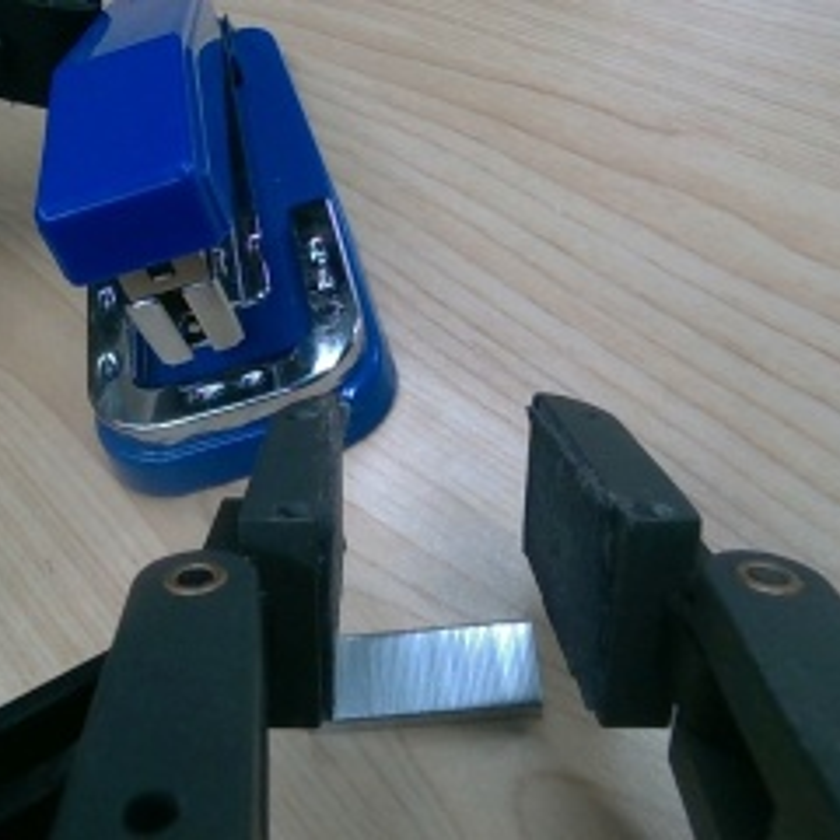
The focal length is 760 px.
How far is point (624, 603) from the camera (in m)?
0.073
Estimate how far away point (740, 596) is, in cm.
6.5
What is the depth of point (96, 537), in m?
0.143
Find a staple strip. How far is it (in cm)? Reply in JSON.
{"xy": [435, 677], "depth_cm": 11.1}
